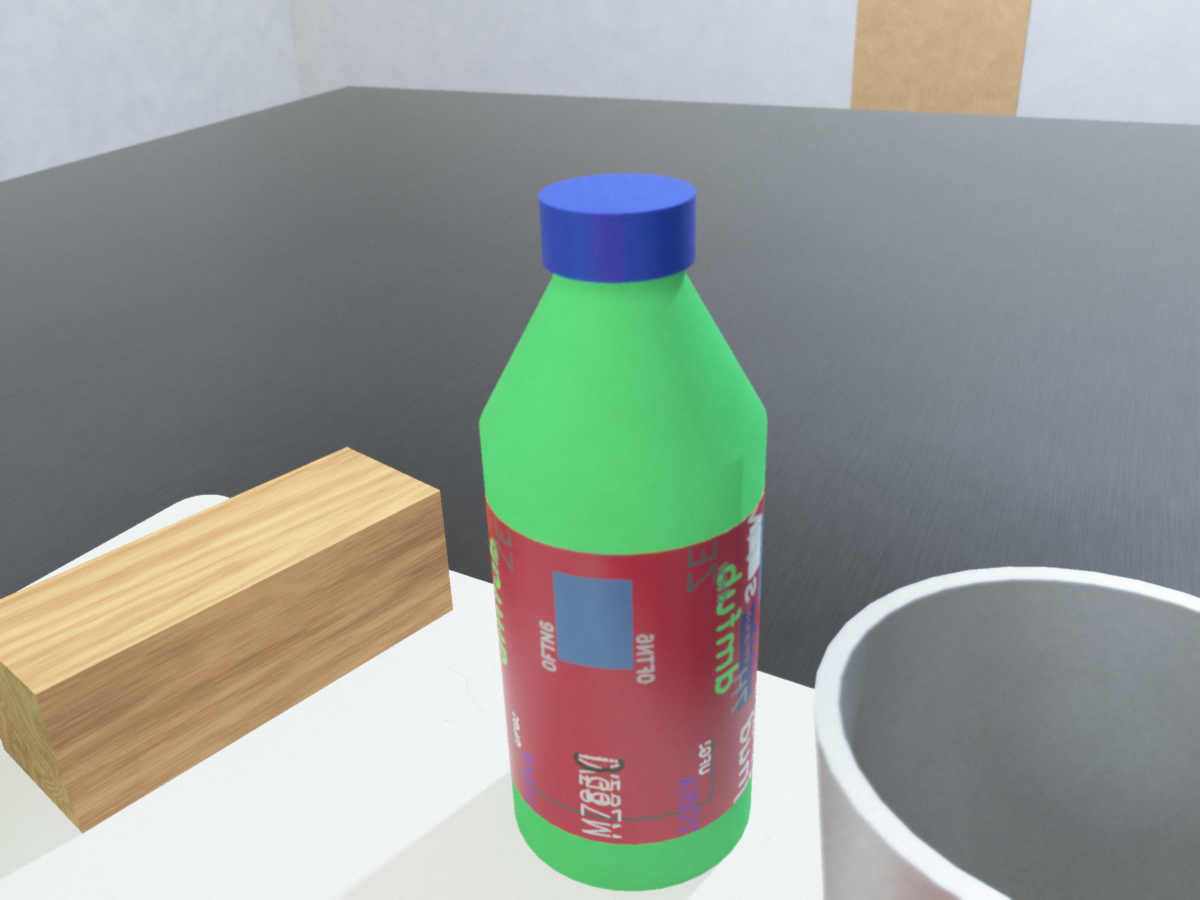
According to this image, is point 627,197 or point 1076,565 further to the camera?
point 1076,565

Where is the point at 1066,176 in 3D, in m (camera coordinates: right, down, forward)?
(0.351, -0.206, 0.829)

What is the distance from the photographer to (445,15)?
371.5 centimetres

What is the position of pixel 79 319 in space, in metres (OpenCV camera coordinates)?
(-0.291, -0.073, 0.615)

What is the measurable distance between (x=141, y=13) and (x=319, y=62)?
73.1cm

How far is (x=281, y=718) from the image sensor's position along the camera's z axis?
0.311 meters

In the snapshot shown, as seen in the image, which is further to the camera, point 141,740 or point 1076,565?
point 1076,565

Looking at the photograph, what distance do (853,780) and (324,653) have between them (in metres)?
0.220

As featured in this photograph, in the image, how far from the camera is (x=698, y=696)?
0.761 feet

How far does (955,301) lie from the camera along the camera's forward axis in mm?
597

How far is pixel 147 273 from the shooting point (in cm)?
68.7

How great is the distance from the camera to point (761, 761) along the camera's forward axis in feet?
0.951

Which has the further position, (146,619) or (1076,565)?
(1076,565)

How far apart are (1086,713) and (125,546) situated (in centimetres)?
25.3

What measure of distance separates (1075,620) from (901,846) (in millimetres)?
62

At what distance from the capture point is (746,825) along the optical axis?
0.270 meters

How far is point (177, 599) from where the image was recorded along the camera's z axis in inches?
11.31
